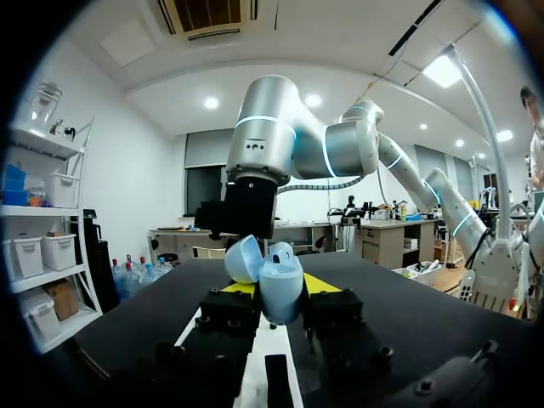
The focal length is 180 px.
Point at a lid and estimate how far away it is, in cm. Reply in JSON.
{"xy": [244, 259], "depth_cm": 9.8}
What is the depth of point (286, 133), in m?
0.236
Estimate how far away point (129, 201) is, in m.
1.737
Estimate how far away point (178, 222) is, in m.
2.824
